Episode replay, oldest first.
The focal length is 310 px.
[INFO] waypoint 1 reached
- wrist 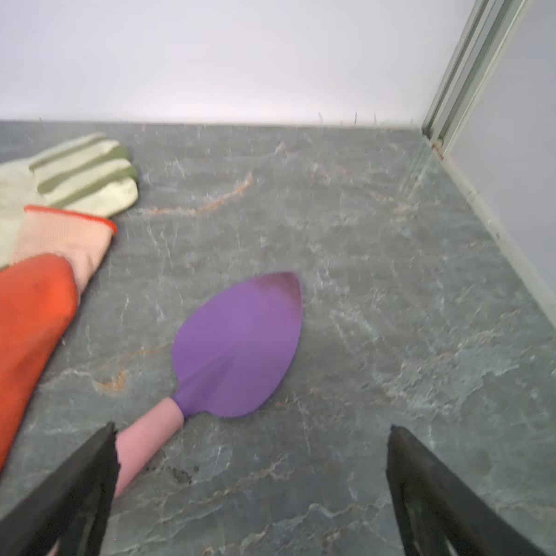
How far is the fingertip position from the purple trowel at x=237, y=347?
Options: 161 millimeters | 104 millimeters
104 millimeters
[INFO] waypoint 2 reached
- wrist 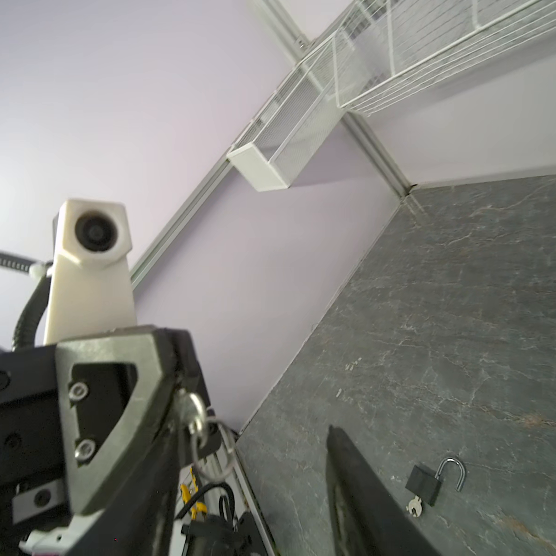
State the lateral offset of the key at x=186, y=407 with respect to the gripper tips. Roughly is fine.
20 millimeters left
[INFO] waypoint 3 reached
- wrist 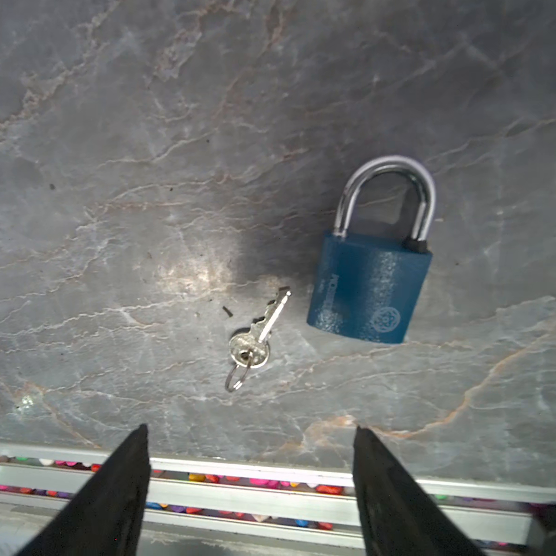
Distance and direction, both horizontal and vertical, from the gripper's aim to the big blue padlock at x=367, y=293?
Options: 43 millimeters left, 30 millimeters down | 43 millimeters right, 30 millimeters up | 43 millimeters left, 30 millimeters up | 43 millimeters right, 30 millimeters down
43 millimeters right, 30 millimeters up
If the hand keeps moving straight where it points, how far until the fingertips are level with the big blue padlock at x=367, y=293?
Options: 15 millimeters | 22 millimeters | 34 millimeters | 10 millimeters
34 millimeters
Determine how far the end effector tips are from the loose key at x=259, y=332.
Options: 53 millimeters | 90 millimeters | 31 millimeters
53 millimeters
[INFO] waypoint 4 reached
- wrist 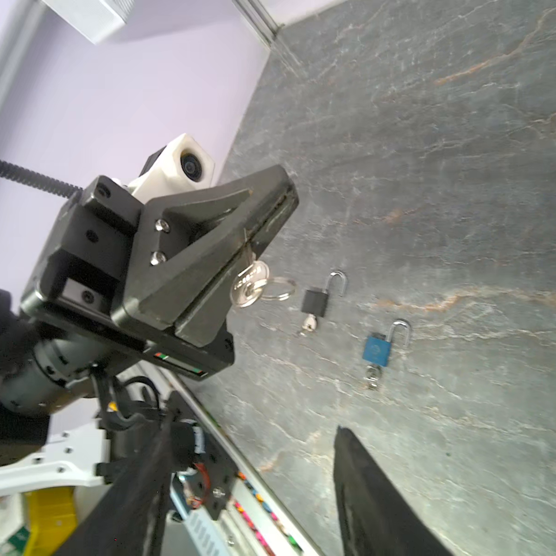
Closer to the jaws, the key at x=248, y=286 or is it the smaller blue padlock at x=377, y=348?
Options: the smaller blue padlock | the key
the key
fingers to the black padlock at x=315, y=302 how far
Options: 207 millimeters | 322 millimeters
322 millimeters
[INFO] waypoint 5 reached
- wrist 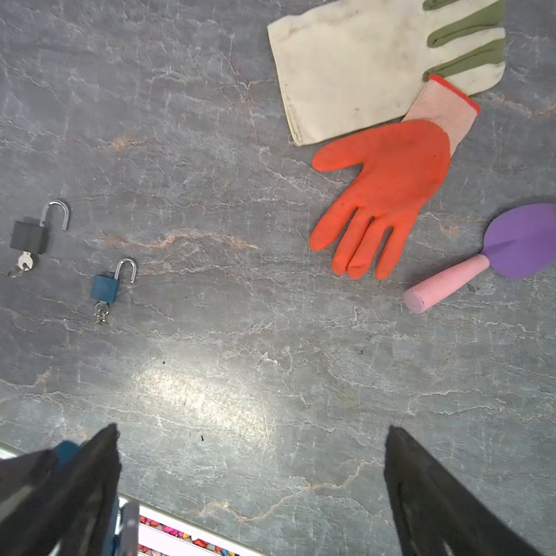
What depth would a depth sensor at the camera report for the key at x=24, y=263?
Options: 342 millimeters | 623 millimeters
342 millimeters
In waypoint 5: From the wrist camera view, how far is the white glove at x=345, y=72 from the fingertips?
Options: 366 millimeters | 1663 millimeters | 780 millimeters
366 millimeters
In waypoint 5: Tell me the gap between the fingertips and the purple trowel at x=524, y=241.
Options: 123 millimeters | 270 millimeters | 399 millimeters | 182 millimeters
399 millimeters
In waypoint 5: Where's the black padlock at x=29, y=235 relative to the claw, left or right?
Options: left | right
left
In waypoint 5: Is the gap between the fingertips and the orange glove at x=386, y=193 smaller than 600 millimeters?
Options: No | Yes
Yes
